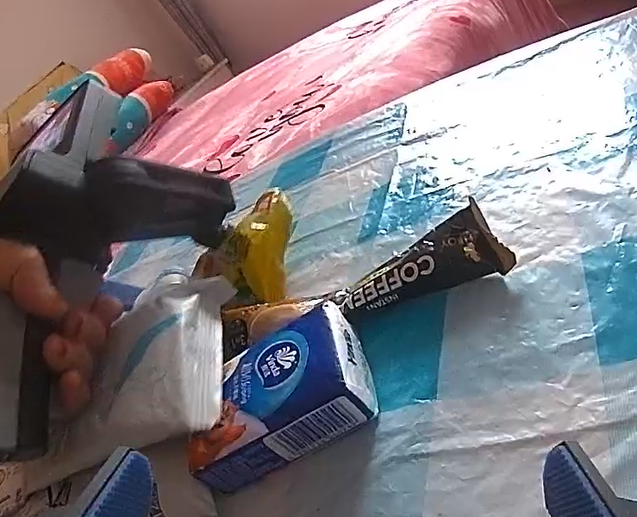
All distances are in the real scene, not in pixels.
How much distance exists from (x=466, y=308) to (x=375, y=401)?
51 mm

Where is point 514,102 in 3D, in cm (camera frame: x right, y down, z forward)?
(12.0, -9.9, 30.6)

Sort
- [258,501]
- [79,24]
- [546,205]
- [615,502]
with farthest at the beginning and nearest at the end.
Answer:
[79,24] > [546,205] > [258,501] > [615,502]

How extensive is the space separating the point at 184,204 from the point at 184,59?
10.133 ft

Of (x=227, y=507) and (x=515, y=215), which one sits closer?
(x=227, y=507)

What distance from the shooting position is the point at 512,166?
256 millimetres

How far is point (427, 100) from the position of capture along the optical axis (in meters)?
0.39

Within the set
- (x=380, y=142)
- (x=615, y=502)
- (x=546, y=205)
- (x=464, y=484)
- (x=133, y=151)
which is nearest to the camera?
(x=615, y=502)

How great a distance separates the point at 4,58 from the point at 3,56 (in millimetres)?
14

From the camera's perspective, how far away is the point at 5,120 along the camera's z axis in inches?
85.94

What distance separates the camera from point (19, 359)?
0.19 metres

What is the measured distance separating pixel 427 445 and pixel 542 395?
4.1 cm

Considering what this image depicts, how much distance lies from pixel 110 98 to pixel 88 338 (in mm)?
152

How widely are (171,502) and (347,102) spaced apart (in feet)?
2.28

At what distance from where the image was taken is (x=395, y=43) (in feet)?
3.15

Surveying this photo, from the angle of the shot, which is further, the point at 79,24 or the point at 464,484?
the point at 79,24

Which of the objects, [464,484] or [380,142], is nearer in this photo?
[464,484]

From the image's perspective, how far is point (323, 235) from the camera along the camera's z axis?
12.46 inches

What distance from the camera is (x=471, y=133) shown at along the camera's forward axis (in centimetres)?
30.7

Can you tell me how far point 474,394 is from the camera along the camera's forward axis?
0.17 m

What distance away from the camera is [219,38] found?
9.711ft

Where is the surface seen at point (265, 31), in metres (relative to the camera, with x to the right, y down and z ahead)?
(-0.309, -1.290, 2.817)

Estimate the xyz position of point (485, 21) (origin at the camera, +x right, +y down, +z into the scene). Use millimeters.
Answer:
(333, -496, 981)
